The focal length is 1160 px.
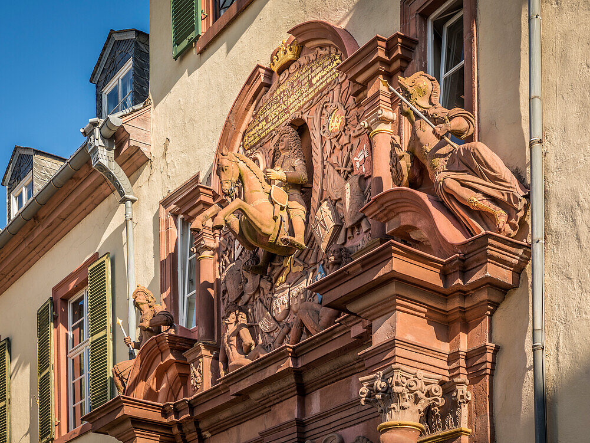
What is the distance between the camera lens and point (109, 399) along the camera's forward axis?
10751 mm

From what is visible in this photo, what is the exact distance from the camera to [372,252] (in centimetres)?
642

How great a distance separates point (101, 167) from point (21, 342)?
303 cm

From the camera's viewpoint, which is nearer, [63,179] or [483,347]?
[483,347]

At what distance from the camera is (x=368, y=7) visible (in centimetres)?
839

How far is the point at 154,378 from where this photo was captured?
9459mm

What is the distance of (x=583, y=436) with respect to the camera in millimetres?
5611

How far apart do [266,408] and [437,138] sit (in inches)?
98.4

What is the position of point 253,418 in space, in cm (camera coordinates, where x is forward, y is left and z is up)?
(853, 31, -144)

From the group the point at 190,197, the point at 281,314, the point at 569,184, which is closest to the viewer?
the point at 569,184

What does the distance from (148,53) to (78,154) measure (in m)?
1.77

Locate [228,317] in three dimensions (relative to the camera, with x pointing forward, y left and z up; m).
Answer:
(8.96, 0.51, -0.74)

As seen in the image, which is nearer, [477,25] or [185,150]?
[477,25]

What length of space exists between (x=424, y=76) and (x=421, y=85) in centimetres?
8

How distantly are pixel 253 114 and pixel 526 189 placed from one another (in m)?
3.57

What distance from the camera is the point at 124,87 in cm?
1296

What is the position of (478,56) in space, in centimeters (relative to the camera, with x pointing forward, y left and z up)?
(709, -112, 100)

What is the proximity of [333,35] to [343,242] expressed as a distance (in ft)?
5.39

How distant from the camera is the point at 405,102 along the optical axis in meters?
7.02

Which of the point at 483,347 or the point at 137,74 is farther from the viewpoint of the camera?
the point at 137,74

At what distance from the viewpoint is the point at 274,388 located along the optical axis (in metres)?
8.07

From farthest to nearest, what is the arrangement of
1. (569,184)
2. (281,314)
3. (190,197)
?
(190,197), (281,314), (569,184)

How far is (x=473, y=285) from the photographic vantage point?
6.37m
